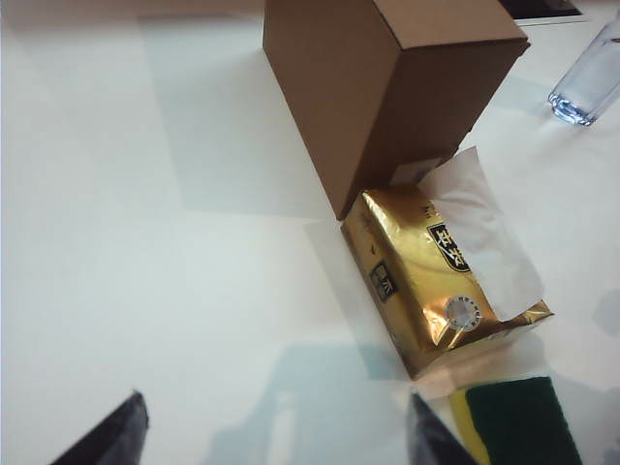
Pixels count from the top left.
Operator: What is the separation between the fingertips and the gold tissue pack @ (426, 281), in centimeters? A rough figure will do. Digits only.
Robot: 22
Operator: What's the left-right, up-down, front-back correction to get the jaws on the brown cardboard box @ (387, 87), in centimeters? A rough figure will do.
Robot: 5 to the right / 3 up / 21 forward
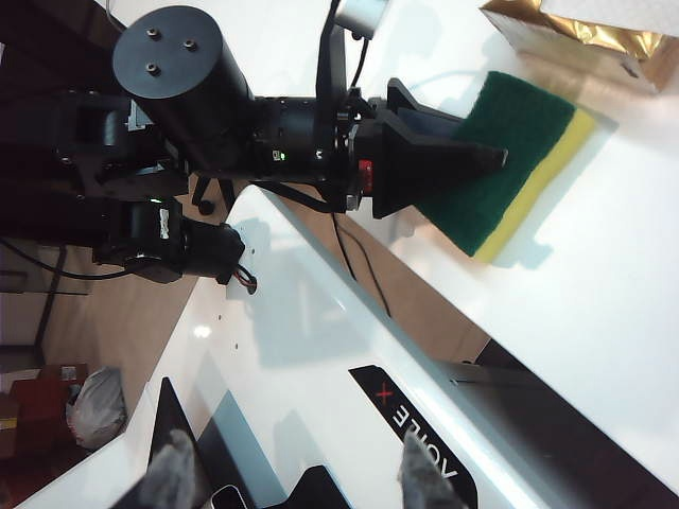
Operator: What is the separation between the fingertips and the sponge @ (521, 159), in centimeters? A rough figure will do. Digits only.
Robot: 23
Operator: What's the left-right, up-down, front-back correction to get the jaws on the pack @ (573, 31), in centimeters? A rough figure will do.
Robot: 12 to the right / 5 up / 20 forward
